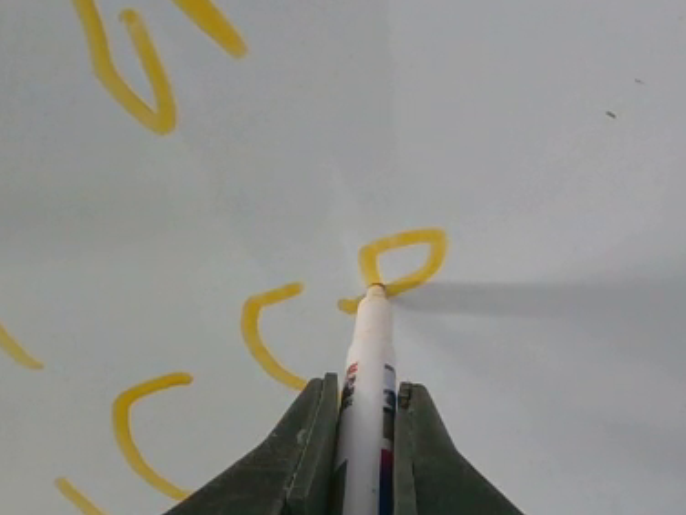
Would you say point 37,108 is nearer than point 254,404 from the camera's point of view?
Yes

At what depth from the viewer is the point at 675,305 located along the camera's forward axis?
0.192 m

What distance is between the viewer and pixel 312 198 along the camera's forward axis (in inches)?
6.97

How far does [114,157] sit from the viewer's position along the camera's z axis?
172 millimetres

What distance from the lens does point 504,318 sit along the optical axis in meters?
0.192

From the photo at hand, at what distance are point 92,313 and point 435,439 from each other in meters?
0.110

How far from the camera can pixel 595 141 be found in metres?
0.172

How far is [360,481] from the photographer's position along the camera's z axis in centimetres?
9.2

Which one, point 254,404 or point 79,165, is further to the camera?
point 254,404

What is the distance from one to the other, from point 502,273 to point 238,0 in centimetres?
8.4

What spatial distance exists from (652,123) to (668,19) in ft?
0.072

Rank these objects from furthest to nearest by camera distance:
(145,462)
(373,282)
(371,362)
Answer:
(145,462) > (373,282) > (371,362)

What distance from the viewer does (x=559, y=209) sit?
0.588 feet

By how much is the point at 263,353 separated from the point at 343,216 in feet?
0.135

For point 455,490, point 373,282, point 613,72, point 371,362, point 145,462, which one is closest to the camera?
point 455,490

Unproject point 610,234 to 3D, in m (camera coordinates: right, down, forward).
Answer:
(0.063, -0.005, 0.182)

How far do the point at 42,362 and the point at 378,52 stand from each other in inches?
4.27

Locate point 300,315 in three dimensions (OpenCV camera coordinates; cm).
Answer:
(-1.0, 1.4, 19.0)

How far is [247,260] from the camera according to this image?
183mm

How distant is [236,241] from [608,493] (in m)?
0.128

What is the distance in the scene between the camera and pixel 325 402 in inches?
4.83

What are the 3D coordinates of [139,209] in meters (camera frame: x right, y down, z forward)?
(-0.044, -0.010, 0.177)

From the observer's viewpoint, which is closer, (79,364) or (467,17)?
(467,17)
